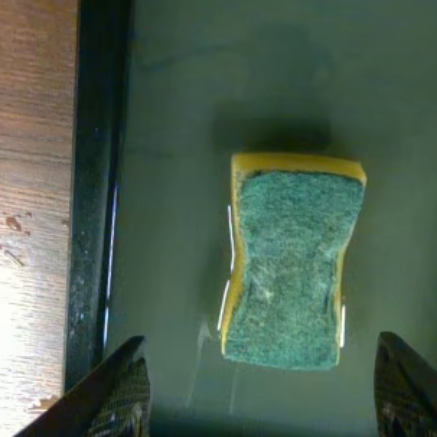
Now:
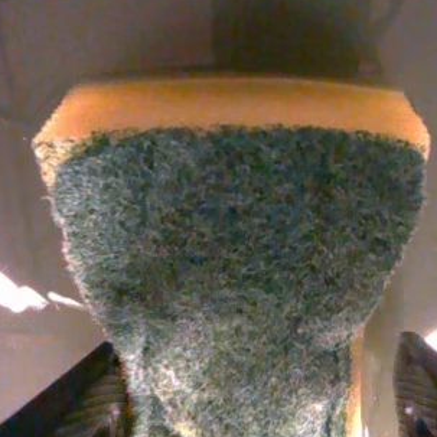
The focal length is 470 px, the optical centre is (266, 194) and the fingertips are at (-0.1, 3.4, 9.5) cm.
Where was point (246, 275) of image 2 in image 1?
[302, 221]
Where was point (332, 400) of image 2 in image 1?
[328, 284]
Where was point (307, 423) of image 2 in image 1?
[318, 293]
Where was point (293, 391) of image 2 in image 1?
[313, 275]
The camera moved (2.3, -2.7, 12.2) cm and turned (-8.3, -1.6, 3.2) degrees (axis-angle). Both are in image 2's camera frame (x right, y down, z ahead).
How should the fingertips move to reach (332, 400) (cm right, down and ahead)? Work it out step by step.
Match in image 1: (328, 284)
Lens distortion: small
Without the rotation = (328, 284) rotated by (8.3, 1.6, -3.2) degrees = (343, 211)
Shift in y = 211 - 400 = -189 px
Pixels from centre = 211 - 194 = 17 px
Depth = (focal length * move down - pixels from centre * move ahead) / shift = (470 * (-2.7) - 17 * 12.2) / (-189) = (-1269 - 207.4) / (-189) = -1476.4 / (-189) = 7.8 cm
Right of the camera = (x - centre x) * depth / focal length = (332 - 266) * 7.8 / 470 = 1.1 cm
Down from the camera = (y - centre y) * depth / focal length = (400 - 194) * 7.8 / 470 = 3.4 cm
From the fingertips = (right, down, depth) - fingertips = (1.1, 3.4, 7.8) - (-0.1, 3.4, 9.5) = (1.2, 0.0, -1.7) cm
Would the fingertips close on that exact spot? yes
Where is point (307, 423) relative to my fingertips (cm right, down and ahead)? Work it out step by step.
Match in image 1: (318, 293)
Lens distortion: small
Without the rotation = (318, 293) rotated by (8.3, 1.6, -3.2) degrees = (334, 220)
Shift in y = 220 - 423 = -203 px
Pixels from centre = 220 - 194 = 26 px
Depth = (focal length * move down - pixels from centre * move ahead) / shift = (470 * (-2.7) - 26 * 12.2) / (-203) = (-1269 - 317.2) / (-203) = -1586.2 / (-203) = 7.8 cm
Right of the camera = (x - centre x) * depth / focal length = (307 - 266) * 7.8 / 470 = 0.7 cm
Down from the camera = (y - centre y) * depth / focal length = (423 - 194) * 7.8 / 470 = 3.8 cm
From the fingertips = (right, down, depth) - fingertips = (0.7, 3.8, 7.8) - (-0.1, 3.4, 9.5) = (0.8, 0.4, -1.7) cm
Would the fingertips close on that exact spot? yes
